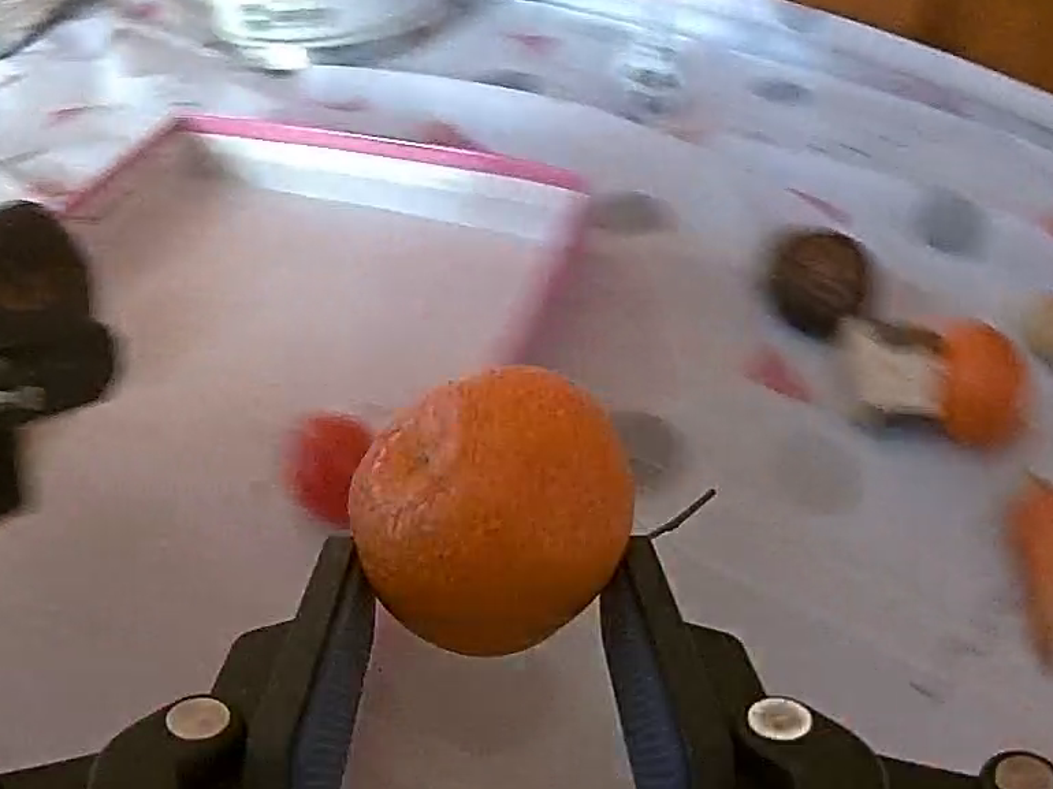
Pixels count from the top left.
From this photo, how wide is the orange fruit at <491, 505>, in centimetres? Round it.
roughly 4 centimetres
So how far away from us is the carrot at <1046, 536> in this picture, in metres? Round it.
I'd say 0.20 metres.
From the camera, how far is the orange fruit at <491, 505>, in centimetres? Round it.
The orange fruit at <491, 505> sits about 10 centimetres away.
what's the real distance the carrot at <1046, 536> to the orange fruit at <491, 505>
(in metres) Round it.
About 0.19 metres.
